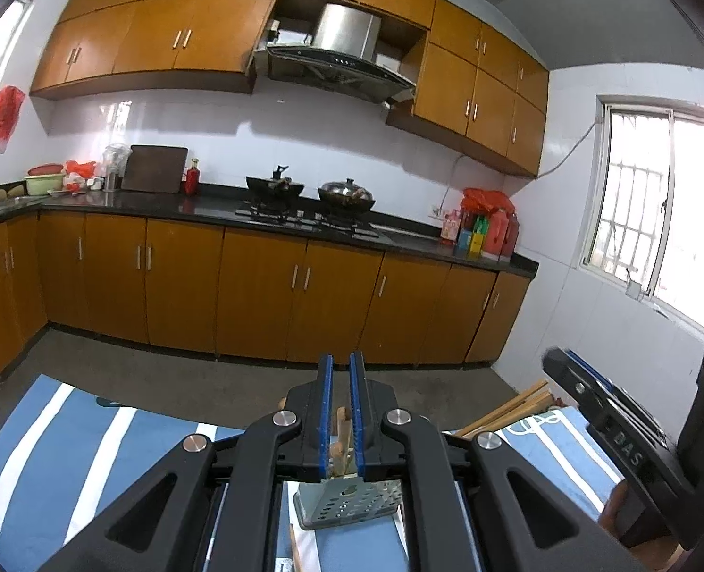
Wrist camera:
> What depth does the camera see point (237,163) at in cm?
Around 155 centimetres
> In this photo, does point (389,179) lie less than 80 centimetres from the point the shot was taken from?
Nope
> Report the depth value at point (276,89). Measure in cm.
Around 145 centimetres
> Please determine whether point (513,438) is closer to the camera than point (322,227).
Yep
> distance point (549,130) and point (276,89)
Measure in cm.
Around 195 centimetres
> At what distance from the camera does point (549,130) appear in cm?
Around 158 centimetres
